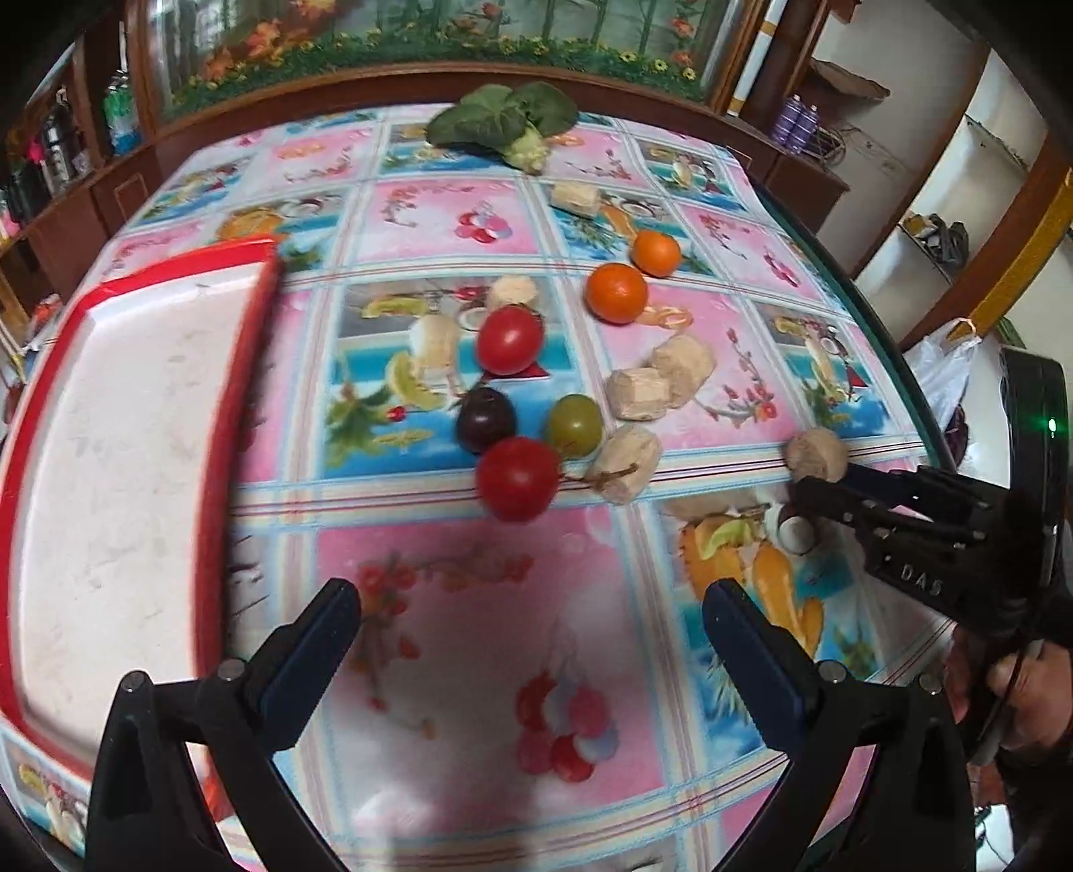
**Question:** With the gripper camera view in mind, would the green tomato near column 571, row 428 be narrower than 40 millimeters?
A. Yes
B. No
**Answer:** A

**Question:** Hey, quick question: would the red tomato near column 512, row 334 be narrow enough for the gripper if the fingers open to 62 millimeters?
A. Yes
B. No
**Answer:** A

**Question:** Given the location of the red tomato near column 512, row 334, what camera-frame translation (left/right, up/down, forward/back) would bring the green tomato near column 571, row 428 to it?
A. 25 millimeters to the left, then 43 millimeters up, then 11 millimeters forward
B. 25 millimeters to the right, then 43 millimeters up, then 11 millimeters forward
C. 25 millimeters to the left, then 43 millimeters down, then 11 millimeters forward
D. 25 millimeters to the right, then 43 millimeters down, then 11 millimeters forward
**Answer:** A

